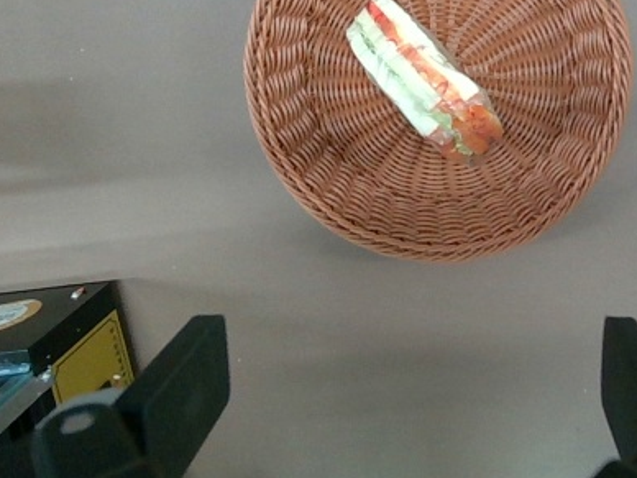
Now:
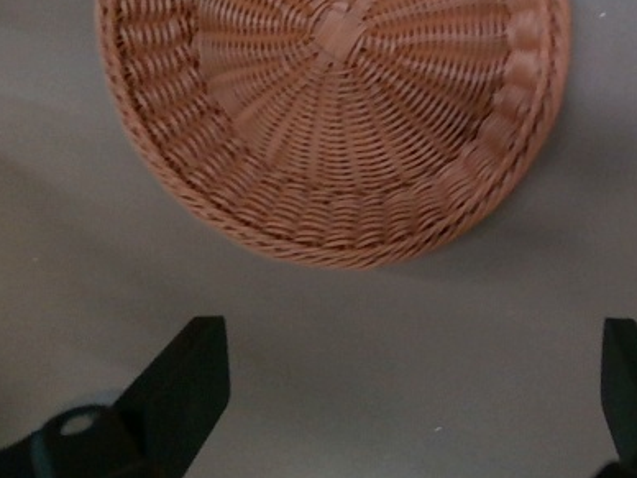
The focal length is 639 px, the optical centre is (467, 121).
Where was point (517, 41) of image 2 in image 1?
[577, 27]
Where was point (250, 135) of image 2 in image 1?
[394, 180]
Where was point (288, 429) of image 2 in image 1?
[498, 406]
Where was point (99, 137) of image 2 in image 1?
[262, 235]
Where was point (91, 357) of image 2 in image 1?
[313, 421]
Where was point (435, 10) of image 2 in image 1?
[507, 28]
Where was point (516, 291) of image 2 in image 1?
out of view
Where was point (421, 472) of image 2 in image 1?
hidden
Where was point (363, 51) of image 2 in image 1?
hidden
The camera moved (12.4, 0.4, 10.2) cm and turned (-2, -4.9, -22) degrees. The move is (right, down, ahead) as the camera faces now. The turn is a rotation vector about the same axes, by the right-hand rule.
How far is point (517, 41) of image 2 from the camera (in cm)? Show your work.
In image 1: (577, 27)
Lens distortion: small
With the camera's turn undone = (577, 27) rotated by (2, 4.9, 22) degrees = (666, 62)
Shift in x = 666 - 517 = 149 px
Pixels from centre = 666 - 467 = 199 px
Depth = (focal length * move right - pixels from centre * move ahead) / shift = (639 * 12.4 - 199 * 10.2) / 149 = (7923.6 - 2029.8) / 149 = 5893.8 / 149 = 39.6 cm
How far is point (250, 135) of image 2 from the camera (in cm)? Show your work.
In image 1: (394, 180)
Lens distortion: small
With the camera's turn undone = (394, 180) rotated by (2, 4.9, 22) degrees = (435, 137)
Shift in x = 435 - 250 = 185 px
Pixels from centre = 435 - 467 = -32 px
Depth = (focal length * move right - pixels from centre * move ahead) / shift = (639 * 12.4 - (-32) * 10.2) / 185 = (7923.6 - (-326.4)) / 185 = 8250 / 185 = 44.6 cm
